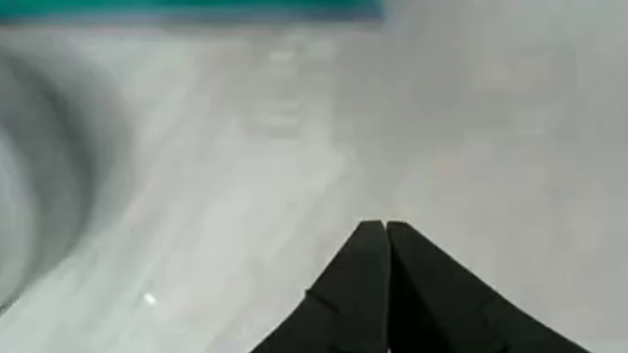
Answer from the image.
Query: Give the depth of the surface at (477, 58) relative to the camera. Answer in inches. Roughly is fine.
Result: Approximately 6 inches
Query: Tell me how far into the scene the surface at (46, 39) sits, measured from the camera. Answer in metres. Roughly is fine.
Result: Approximately 0.18 metres
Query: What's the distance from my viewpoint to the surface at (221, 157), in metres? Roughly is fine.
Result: Approximately 0.18 metres
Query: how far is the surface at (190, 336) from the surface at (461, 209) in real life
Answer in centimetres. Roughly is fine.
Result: Approximately 11 centimetres
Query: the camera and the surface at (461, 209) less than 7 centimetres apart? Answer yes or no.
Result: No
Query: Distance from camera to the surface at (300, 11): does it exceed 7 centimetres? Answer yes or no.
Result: Yes
